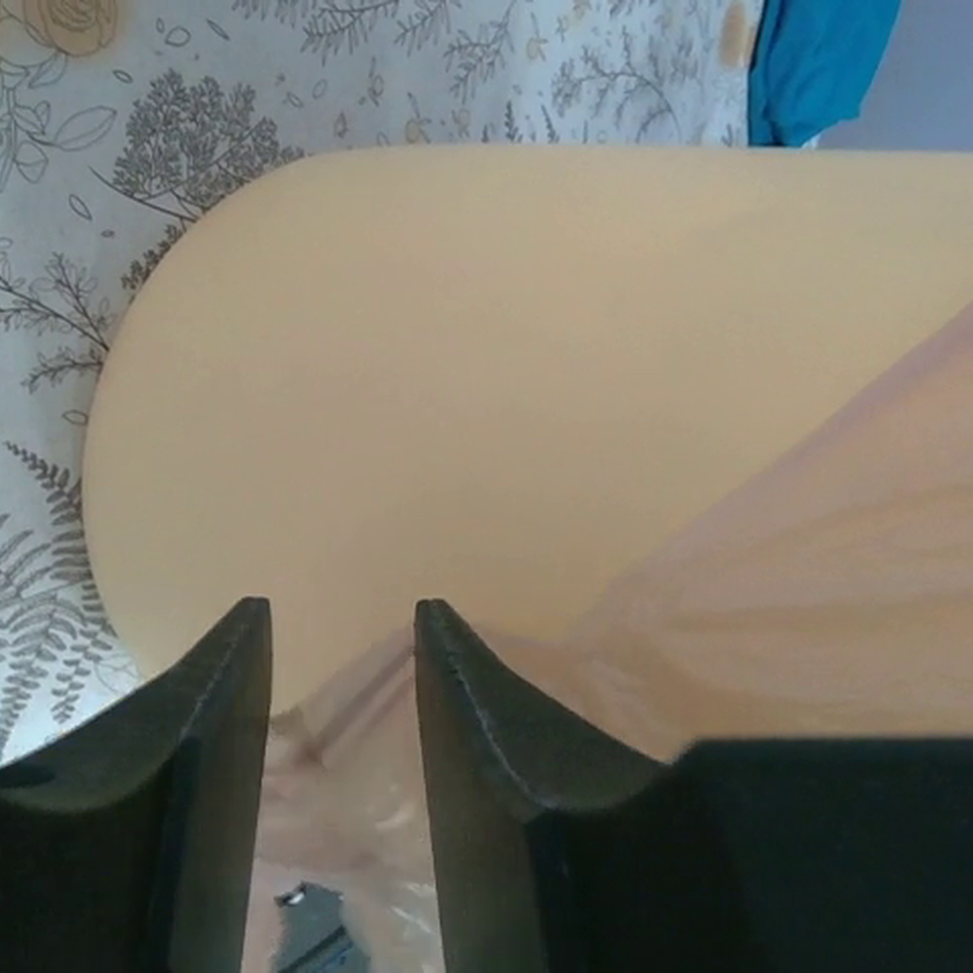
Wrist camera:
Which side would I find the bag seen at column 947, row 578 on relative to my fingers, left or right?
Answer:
right
